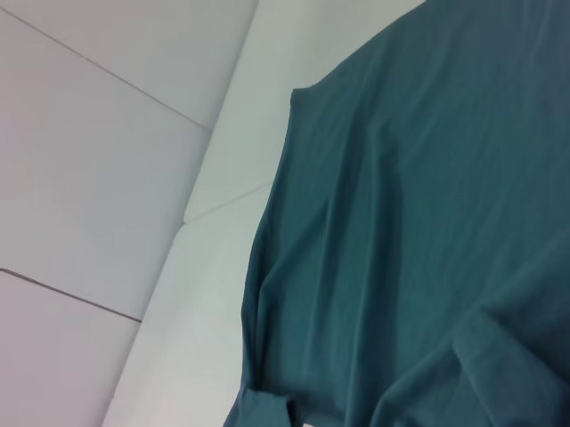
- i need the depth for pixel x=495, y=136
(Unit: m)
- It's roughly 0.409 metres from the lens.
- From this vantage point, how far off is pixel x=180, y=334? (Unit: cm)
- Somewhere near 76.9 centimetres.
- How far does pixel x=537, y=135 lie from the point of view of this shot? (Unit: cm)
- The depth is 37.6 centimetres.
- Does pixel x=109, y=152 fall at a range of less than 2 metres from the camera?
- Yes.
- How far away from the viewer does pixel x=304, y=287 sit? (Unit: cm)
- Estimated at 53.4 centimetres.
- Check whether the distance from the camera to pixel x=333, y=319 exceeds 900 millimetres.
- No.
